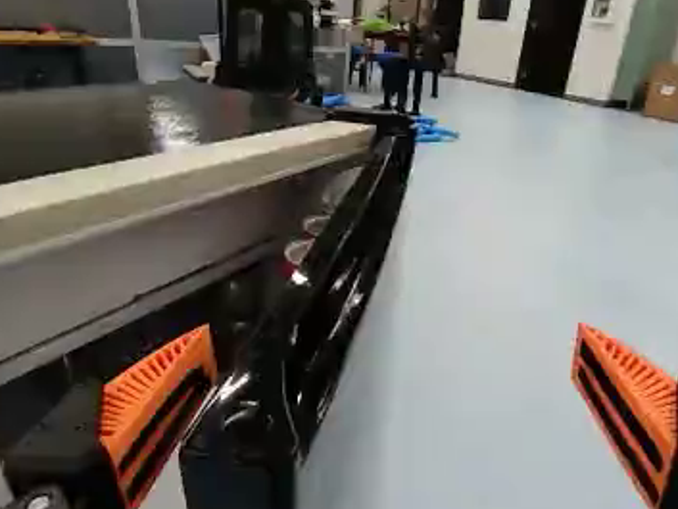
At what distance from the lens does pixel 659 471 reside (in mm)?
116

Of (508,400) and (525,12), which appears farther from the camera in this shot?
(525,12)

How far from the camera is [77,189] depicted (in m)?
0.296

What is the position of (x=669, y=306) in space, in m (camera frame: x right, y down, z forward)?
(1.283, 0.204, 1.664)

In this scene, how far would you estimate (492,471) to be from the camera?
101.9cm

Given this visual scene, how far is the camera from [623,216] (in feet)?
8.024

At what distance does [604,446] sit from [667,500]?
1191mm

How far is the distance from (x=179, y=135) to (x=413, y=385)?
101.8 centimetres

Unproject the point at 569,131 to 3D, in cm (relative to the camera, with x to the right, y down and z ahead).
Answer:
(232.8, -124.3, 436.6)

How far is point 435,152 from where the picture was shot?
3411 mm

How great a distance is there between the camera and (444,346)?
140.2 centimetres

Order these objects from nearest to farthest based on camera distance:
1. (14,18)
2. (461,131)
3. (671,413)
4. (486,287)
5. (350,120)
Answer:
(671,413)
(350,120)
(486,287)
(14,18)
(461,131)

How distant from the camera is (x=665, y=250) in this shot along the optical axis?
207.8cm

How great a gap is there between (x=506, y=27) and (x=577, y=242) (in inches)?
228.83

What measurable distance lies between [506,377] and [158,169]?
1.203 metres

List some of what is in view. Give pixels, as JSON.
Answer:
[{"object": "fridge door", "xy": [342, 262]}]

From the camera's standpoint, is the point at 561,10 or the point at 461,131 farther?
the point at 561,10

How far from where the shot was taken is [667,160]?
364.9cm
